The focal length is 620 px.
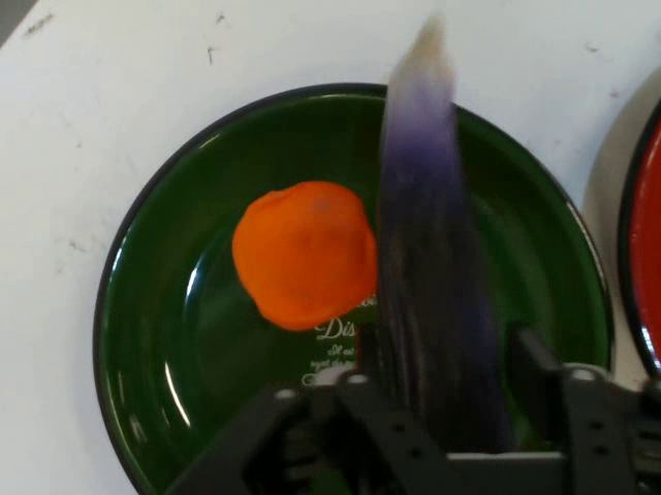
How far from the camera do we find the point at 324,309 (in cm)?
25.3

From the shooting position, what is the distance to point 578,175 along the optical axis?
298 millimetres

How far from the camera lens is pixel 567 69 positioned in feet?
1.002

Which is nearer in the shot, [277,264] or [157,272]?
[277,264]

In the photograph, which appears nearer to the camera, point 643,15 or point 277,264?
point 277,264

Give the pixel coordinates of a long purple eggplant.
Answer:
(435, 290)

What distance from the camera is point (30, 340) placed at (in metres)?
0.317

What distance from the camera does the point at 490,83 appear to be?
30.9cm

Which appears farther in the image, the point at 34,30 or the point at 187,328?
the point at 34,30

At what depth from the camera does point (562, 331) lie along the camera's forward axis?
0.894ft

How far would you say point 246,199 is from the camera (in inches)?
12.17

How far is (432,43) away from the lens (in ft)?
1.034

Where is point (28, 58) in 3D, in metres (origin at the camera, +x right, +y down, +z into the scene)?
(-0.163, -0.102, 0.339)

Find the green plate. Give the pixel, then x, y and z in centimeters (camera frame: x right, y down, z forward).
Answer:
[154,340], at (-8.5, 4.5, 30.1)

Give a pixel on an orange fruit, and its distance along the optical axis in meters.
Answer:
[305, 254], 0.256 meters

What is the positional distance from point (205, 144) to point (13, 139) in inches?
4.65

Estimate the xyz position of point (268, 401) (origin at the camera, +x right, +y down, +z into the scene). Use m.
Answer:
(-0.013, 0.032, 0.130)

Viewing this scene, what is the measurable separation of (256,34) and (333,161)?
3.24 inches

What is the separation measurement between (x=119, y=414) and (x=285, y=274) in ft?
0.336

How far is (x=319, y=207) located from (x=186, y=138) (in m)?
0.103
